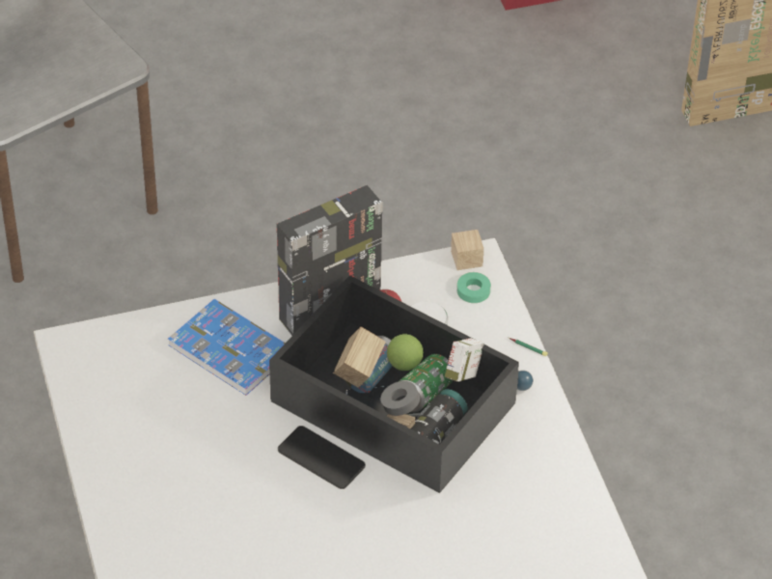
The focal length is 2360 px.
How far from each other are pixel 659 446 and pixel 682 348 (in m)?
0.30

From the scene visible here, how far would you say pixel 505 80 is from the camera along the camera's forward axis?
20.020ft

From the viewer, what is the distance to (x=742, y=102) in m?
5.98

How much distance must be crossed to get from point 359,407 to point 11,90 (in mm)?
1520

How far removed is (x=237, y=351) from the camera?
4.49 metres

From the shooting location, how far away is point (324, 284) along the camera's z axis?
4483 millimetres

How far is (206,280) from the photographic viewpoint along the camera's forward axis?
561.2 centimetres

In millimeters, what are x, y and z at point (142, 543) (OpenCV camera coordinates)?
(-434, 453, 4207)

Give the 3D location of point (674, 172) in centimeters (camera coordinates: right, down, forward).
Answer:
(71.7, -29.2, 588.3)

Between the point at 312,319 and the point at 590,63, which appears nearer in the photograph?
the point at 312,319

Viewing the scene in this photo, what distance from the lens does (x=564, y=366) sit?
17.871 feet

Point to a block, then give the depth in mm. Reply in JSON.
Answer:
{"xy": [359, 357], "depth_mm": 4336}

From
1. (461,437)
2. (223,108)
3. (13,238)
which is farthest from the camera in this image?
(223,108)

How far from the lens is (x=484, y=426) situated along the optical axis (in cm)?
434.3

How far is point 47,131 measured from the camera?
5948mm

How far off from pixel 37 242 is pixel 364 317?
4.651 feet

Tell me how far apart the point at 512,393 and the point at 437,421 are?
16.7 cm
